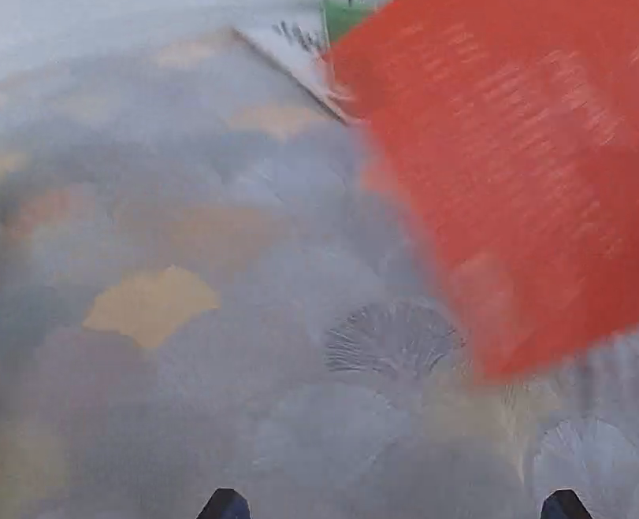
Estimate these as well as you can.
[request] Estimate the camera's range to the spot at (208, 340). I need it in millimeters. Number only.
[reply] 186
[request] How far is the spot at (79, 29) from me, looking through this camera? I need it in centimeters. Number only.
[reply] 43.5
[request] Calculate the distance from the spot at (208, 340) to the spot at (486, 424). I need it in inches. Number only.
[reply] 4.5
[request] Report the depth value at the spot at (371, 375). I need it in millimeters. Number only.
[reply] 180
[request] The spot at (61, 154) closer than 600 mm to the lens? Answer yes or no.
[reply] Yes
